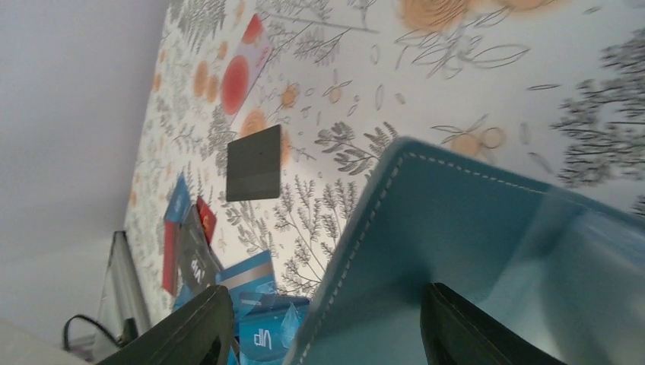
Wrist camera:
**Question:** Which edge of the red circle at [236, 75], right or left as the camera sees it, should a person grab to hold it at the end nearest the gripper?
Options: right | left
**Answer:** right

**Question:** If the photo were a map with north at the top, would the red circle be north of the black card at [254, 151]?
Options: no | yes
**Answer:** yes

